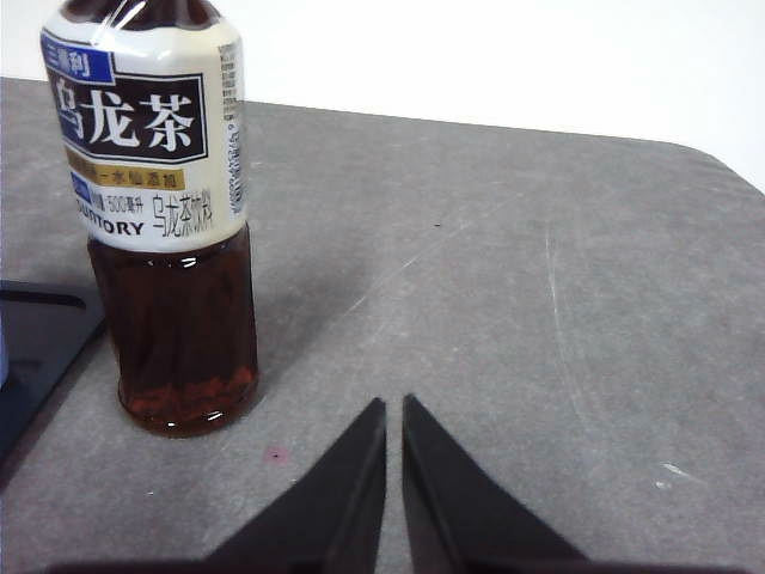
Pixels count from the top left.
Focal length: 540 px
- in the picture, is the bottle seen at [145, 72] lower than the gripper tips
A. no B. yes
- A.
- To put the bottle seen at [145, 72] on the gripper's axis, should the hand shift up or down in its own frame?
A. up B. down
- A.
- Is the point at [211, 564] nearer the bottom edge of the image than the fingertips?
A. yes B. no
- A.
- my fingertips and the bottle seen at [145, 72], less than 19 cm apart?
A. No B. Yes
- B.
